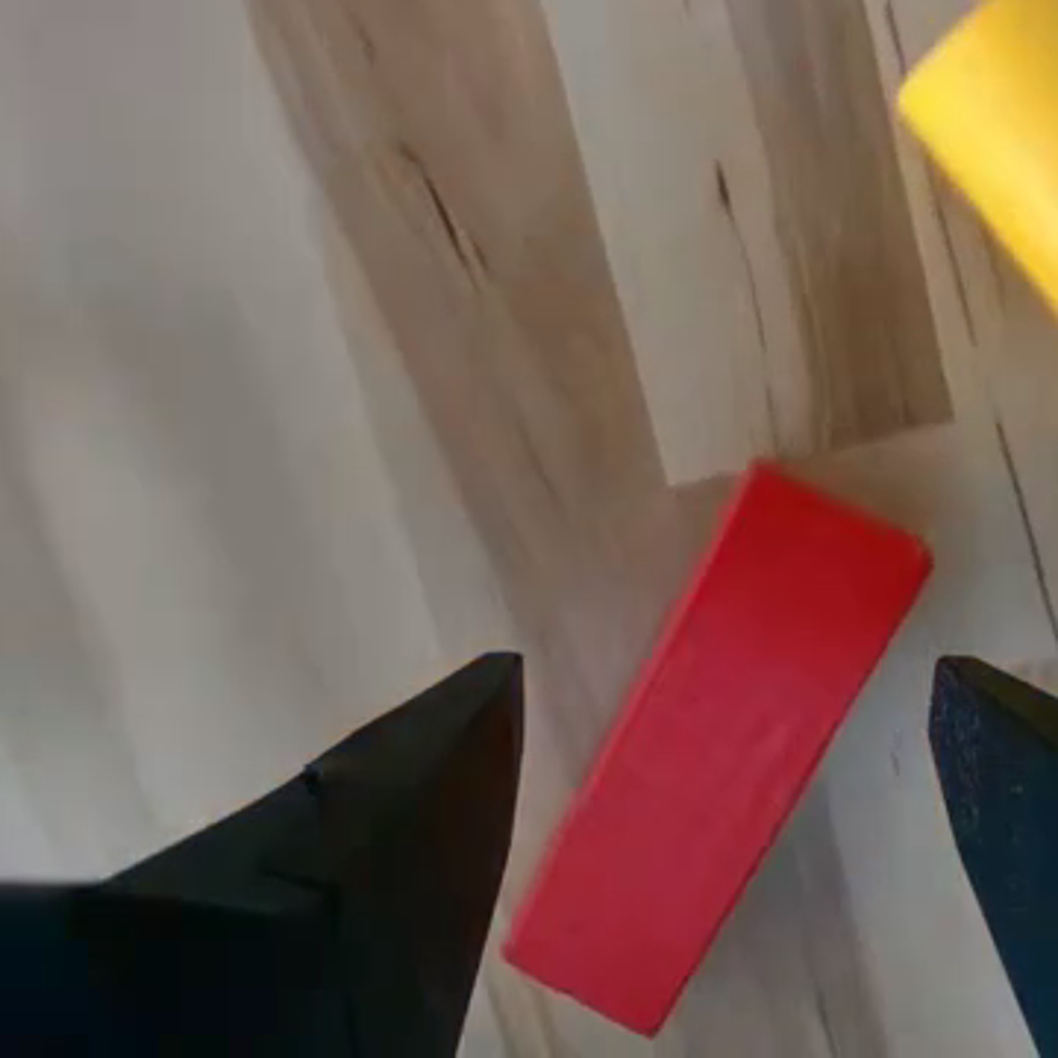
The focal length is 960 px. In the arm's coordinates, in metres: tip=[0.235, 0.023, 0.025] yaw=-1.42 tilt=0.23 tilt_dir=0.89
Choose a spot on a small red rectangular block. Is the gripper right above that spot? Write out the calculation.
Small red rectangular block: at (800, 598)
Spot straight below the gripper: (762, 629)
Gap right in the picture ~ 0.006 m
Gap up in the picture ~ 0.005 m
Picture right, in the arm's axes = (cos(yaw), sin(yaw)) = (cos(-1.42), sin(-1.42)) = (0.150, -0.989)
Picture up, in the arm's axes = (-sin(yaw), cos(yaw)) = (0.989, 0.150)
Move = gap right * picture right + gap up * picture up = 0.006 * (0.150, -0.989) + 0.005 * (0.989, 0.150) = (0.006, -0.005) m
New position = tip + move = (0.235, 0.023) + (0.006, -0.005) = (0.241, 0.018) m
Distance to move = sqrt(0.006**2 + (-0.005)**2) = 0.008 m
Lined up (within 0.02 m)? 0.008 < 0.02, so yes
